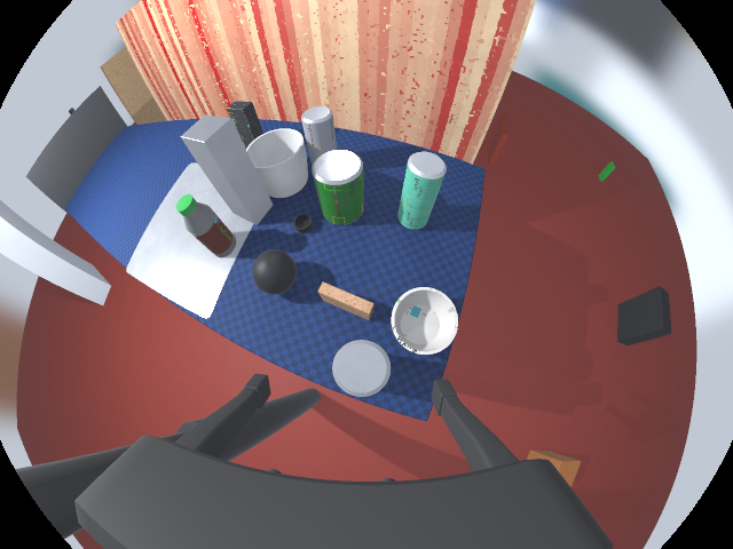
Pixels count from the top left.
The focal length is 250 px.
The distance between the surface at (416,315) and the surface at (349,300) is 4.1 in.
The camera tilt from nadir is 21 degrees.
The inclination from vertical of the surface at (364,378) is 90 degrees.
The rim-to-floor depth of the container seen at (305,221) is 0.5 in.
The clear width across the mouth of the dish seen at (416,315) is 3.3 in.
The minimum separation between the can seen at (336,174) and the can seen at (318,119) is 2.0 in.
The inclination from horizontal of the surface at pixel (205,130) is 1 degree.
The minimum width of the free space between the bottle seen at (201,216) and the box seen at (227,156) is 1.4 in.
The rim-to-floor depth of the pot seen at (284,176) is 3.4 in.
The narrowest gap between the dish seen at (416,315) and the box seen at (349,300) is 1.0 in.
